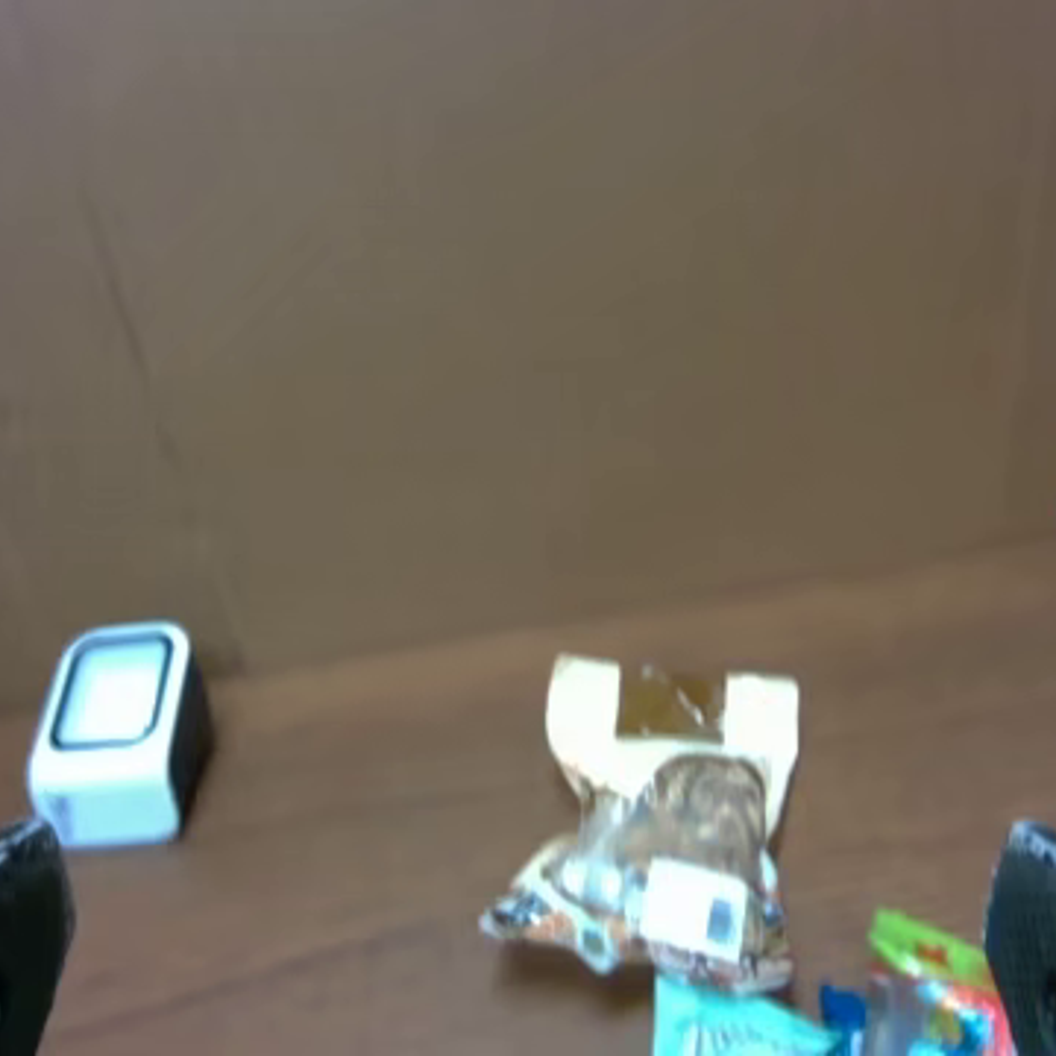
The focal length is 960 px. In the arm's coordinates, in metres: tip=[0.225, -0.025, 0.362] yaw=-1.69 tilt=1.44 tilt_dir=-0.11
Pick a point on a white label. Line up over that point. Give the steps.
White label: at (690, 922)
Going straight down, the gripper lands: below the picture
Offset right in the picture ≈ 0.040 m
Offset up in the picture ≈ 0.232 m
Picture right, in the arm's axes = (cos(yaw), sin(yaw)) = (cos(-1.69), sin(-1.69)) = (-0.119, -0.993)
Picture up, in the arm's axes = (-sin(yaw), cos(yaw)) = (0.993, -0.119)
Move = offset right × picture right + offset up × picture up = 0.040 × (-0.119, -0.993) + 0.232 × (0.993, -0.119) = (0.226, -0.067) m
New position = tip + move = (0.225, -0.025) + (0.226, -0.067) = (0.451, -0.092) m
Length of the move = √(0.226² + (-0.067)²) = 0.236 m
Lined up before the move (within 0.02 m)? 0.236 ≥ 0.02, so no
